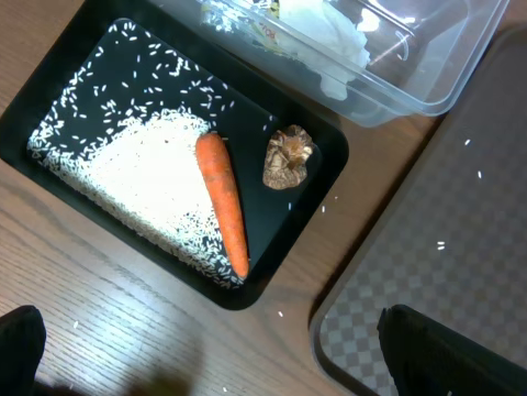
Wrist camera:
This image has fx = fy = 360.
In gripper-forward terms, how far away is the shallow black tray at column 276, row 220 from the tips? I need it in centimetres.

23.1 cm.

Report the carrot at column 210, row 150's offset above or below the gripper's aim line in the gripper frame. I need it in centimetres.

Down by 3.2 cm.

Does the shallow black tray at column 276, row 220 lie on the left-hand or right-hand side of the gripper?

Right.

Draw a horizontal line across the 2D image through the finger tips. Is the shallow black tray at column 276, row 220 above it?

Yes.

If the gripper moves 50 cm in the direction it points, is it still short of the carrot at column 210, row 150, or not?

No.

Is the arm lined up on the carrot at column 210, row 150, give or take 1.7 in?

Yes.

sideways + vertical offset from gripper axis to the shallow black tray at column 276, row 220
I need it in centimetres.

Right by 6.0 cm, then down by 9.9 cm.

